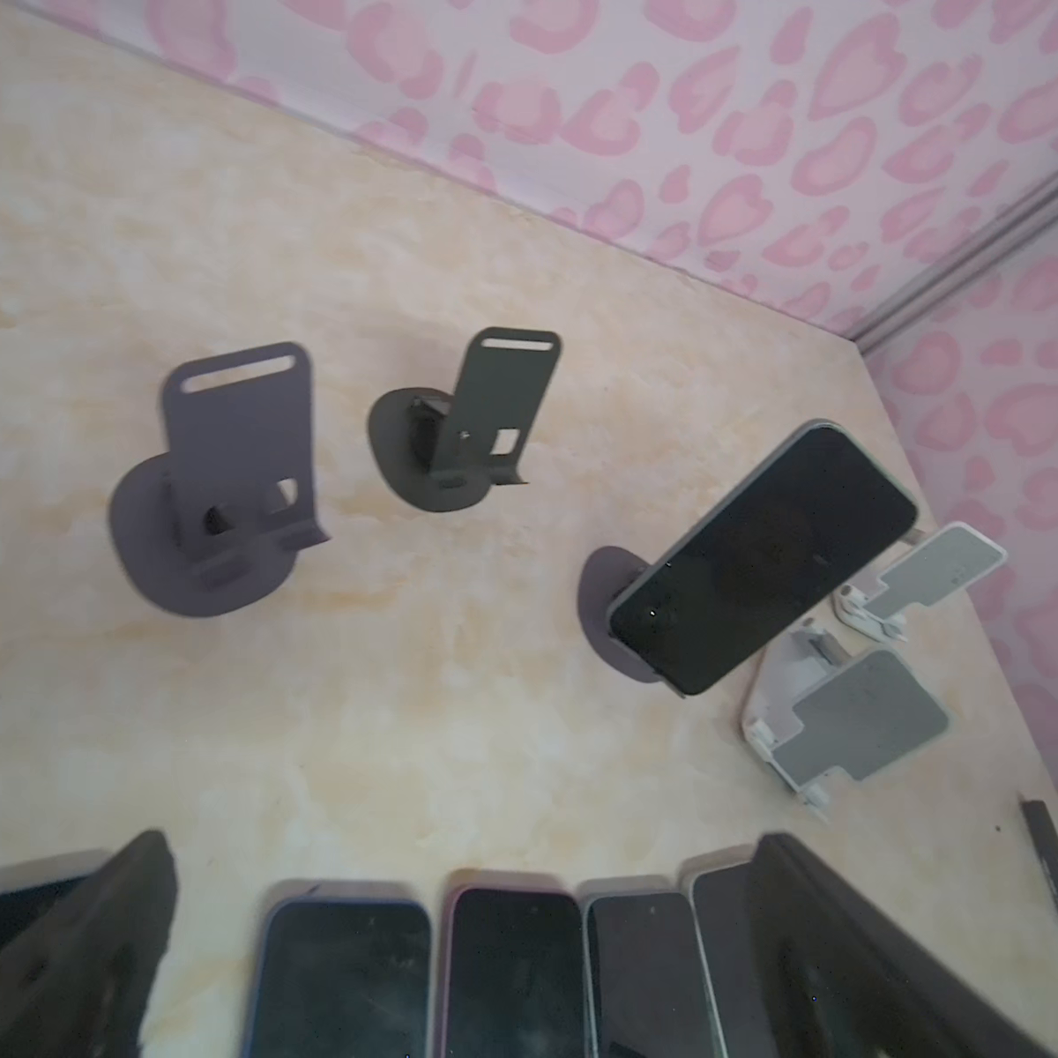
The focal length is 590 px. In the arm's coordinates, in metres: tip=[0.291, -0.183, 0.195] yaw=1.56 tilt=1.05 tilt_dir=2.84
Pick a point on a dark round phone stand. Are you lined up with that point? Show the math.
Dark round phone stand: at (614, 567)
Going straight down, the gripper lands at: (245, 881)
Gap right in the image ≈ 0.209 m
Gap up in the image ≈ 0.172 m
Image right, in the arm's axes = (cos(yaw), sin(yaw)) = (cos(1.56), sin(1.56)) = (0.011, 1.000)
Image up, in the arm's axes = (-sin(yaw), cos(yaw)) = (-1.000, 0.011)
Move = gap right × image right + gap up × image up = 0.209 × (0.011, 1.000) + 0.172 × (-1.000, 0.011) = (-0.170, 0.211) m
Goal = tip + move = (0.291, -0.183) + (-0.170, 0.211) = (0.121, 0.028) m
Length of the move = √((-0.170)² + 0.211²) = 0.271 m
Lined up (within 0.02 m)? 0.271 ≥ 0.02, so no
